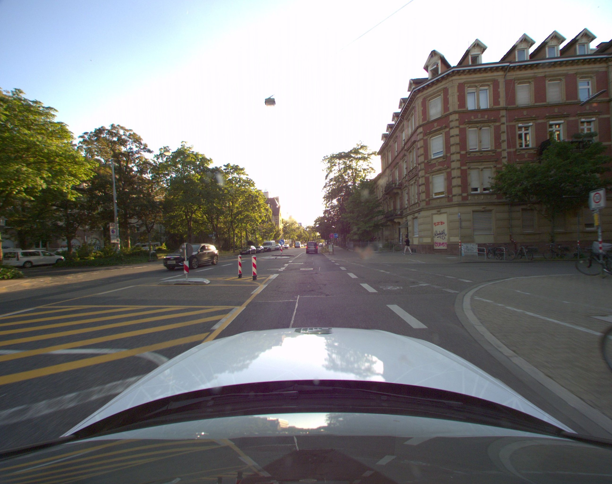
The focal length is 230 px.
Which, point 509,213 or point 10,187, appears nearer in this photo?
point 10,187

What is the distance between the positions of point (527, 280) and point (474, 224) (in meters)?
13.7

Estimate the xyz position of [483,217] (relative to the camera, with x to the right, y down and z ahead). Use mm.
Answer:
(14782, -1928, 19537)

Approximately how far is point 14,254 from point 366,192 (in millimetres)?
39253

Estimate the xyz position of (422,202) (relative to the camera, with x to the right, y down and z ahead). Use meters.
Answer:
(10.68, -3.61, 21.85)

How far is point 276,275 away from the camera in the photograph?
1099 centimetres

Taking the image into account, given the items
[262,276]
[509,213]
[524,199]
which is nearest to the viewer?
[262,276]

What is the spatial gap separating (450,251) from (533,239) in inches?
255

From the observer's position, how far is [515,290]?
6.46m

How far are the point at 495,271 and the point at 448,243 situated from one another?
10.3 meters

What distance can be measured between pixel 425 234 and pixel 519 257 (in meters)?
6.86

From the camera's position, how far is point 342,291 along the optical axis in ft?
23.0

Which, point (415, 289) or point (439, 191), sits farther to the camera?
point (439, 191)

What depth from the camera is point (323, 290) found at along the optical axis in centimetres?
728

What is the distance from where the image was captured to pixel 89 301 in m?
6.34

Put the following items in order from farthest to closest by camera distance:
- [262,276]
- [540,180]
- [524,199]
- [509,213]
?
[509,213]
[524,199]
[540,180]
[262,276]

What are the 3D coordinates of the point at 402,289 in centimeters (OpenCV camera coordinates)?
(289, 151, 721)

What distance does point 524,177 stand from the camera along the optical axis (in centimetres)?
1446

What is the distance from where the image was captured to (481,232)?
19.5 meters

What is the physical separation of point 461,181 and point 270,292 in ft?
65.3

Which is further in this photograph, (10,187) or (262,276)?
(10,187)

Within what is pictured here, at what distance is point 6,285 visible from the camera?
1162 cm

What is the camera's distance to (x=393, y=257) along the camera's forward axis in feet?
64.1
